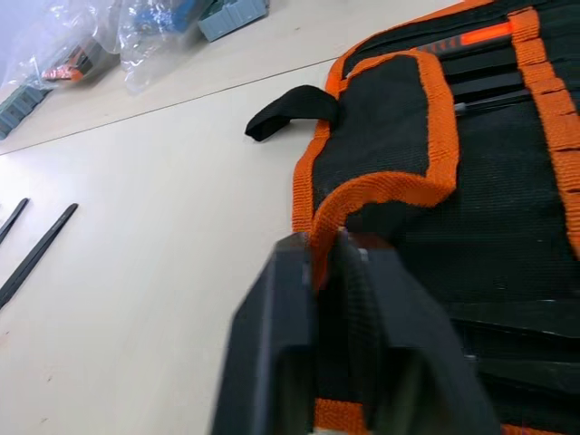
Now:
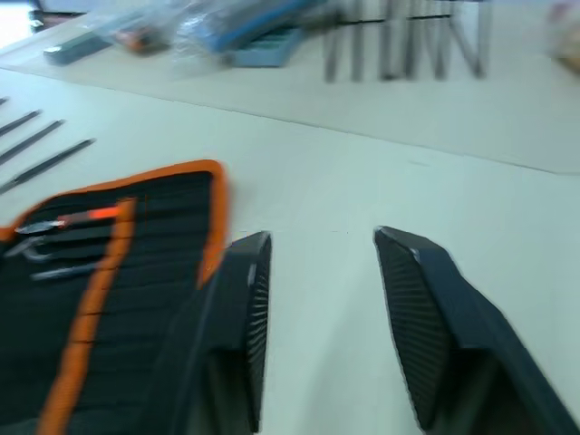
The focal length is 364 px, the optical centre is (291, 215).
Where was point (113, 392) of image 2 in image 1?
out of view
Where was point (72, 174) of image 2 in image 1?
[68, 262]
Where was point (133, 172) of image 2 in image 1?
[152, 222]
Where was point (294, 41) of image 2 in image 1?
out of view
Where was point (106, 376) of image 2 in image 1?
out of view
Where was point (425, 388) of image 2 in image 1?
on the gripper
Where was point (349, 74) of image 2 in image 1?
out of view
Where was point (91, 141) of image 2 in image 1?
[74, 208]
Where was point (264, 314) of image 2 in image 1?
on the gripper
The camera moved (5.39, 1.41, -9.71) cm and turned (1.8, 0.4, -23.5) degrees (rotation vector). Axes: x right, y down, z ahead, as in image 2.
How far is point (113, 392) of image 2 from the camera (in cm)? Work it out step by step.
Same point in image 1: out of view, so can't triangulate
Depth: about 16.4 cm
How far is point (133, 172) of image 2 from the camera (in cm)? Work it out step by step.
Same point in image 1: (152, 222)
Lens distortion: small
Without the rotation = (152, 222) rotated by (-1.8, -0.4, 23.5) degrees = (156, 177)
Disparity in x = 156 - 133 = 23 px
Pixels from centre = 156 - 291 = -135 px
Depth = (focal length * move right - pixels from centre * move ahead) / disparity = (364 * 5.39 - (-135) * (-9.71)) / 23 = (1961.96 - 1310.85) / 23 = 651.11 / 23 = 28.3 cm
